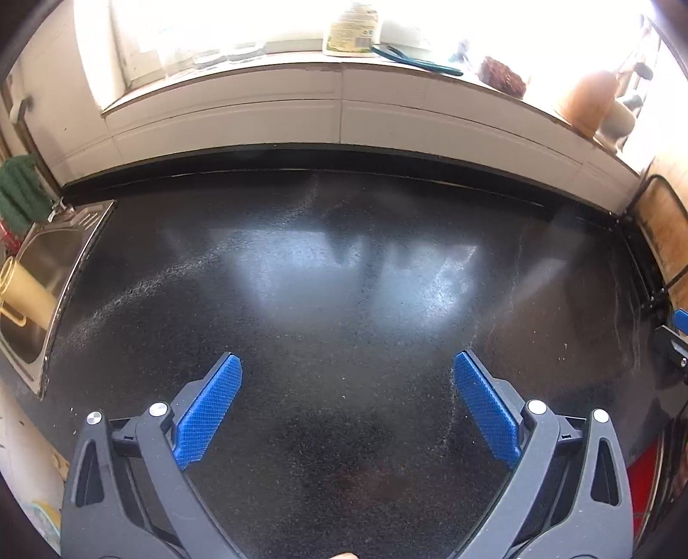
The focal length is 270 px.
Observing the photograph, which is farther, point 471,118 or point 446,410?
point 471,118

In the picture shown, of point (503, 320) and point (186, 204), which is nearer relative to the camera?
point (503, 320)

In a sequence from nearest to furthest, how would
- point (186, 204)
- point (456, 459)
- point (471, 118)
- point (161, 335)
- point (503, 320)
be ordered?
1. point (456, 459)
2. point (161, 335)
3. point (503, 320)
4. point (471, 118)
5. point (186, 204)

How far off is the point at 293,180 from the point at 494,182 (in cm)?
32.9

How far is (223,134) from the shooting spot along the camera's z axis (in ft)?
1.126

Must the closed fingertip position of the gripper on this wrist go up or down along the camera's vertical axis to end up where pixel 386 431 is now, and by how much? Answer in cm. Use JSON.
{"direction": "down", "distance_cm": 10.1}

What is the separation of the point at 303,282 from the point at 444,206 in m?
0.233

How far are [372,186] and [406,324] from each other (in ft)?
0.700

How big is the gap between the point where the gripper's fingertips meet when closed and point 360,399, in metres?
0.119

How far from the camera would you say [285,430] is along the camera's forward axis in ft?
0.668

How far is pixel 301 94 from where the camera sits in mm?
295

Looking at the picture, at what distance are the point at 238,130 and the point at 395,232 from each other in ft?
0.941

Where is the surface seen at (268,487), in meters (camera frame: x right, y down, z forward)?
(-0.067, 0.184, 0.173)

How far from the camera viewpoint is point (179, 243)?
0.305 m

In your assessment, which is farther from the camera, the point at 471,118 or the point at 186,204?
the point at 186,204

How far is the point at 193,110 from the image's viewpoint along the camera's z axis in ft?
0.978

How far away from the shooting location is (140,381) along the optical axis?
0.683 feet

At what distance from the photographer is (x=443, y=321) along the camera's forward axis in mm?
266

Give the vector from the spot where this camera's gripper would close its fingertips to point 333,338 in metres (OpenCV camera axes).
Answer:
(-0.010, 0.022, 0.122)

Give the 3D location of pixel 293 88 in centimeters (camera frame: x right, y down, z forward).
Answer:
(-7.0, -25.9, 28.7)

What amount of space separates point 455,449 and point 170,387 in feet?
0.942

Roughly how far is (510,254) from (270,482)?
0.395m

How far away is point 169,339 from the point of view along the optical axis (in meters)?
0.238

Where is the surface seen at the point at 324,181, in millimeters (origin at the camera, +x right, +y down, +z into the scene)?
(-31, -145, 374)

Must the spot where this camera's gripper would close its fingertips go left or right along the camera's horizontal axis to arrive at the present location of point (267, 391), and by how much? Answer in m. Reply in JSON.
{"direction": "left", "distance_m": 0.071}

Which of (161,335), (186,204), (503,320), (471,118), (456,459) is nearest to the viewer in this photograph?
(456,459)

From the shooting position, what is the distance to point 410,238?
1.059ft
